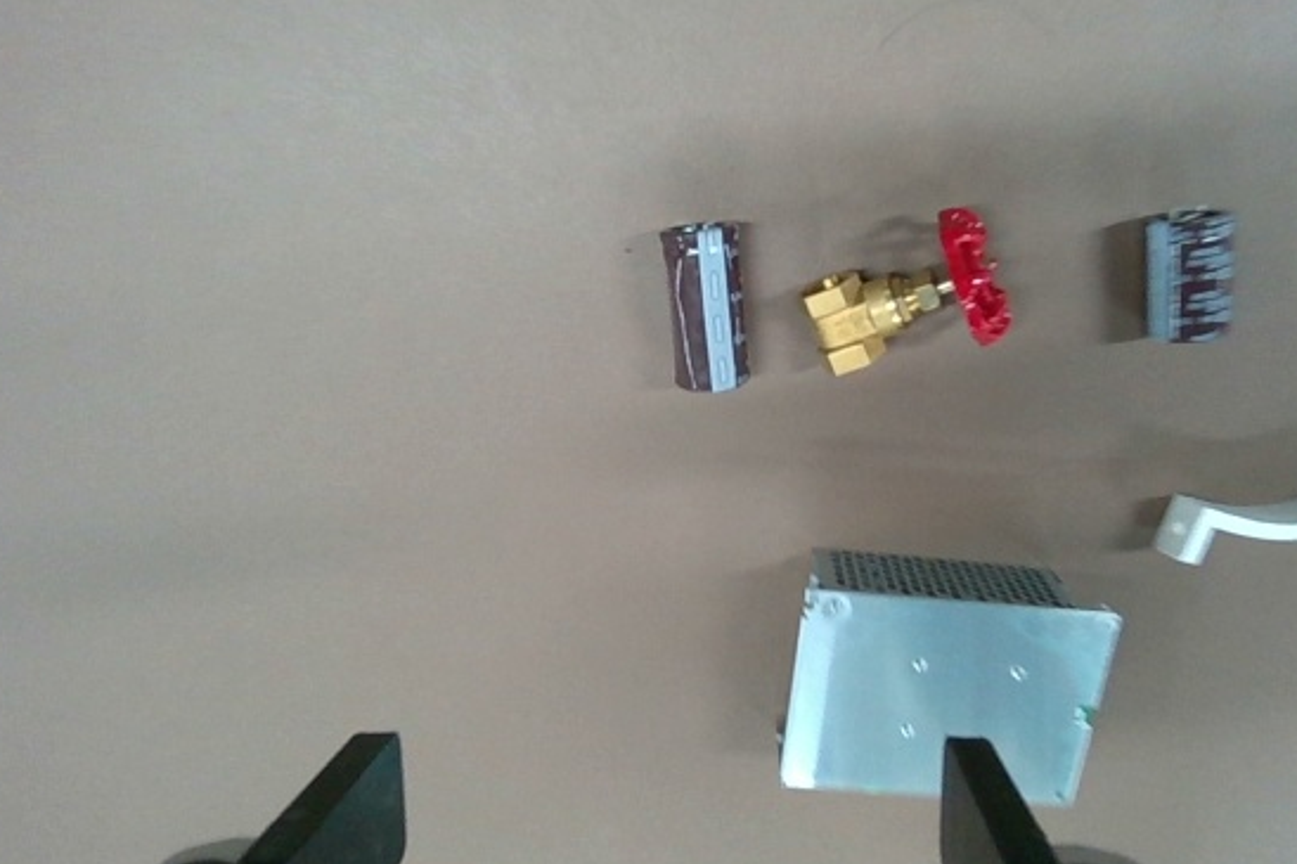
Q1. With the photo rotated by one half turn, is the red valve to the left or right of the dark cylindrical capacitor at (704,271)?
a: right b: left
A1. b

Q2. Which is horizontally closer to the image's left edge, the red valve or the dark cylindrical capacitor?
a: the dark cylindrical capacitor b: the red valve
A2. a

